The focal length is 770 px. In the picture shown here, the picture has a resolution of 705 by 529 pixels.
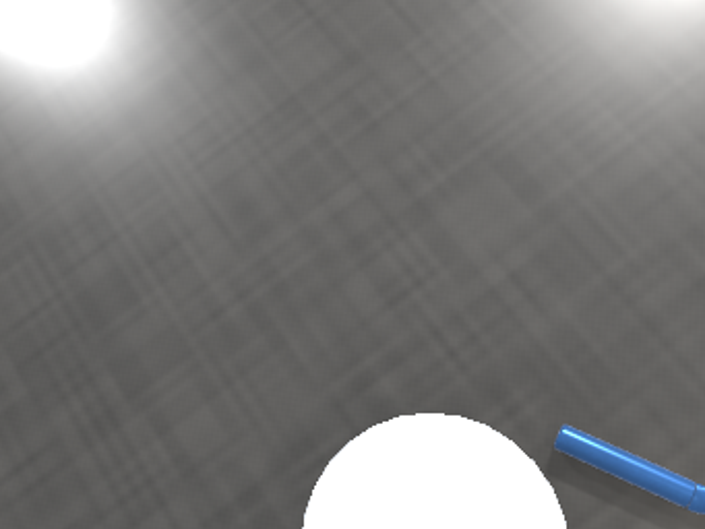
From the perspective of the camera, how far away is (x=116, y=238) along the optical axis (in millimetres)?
232

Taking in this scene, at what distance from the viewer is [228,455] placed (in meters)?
0.207

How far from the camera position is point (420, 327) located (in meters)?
0.209

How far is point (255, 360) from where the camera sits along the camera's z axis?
0.701 feet

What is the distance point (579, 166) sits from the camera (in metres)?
0.215

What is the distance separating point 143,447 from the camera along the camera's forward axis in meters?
0.211

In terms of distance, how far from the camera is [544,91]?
224mm
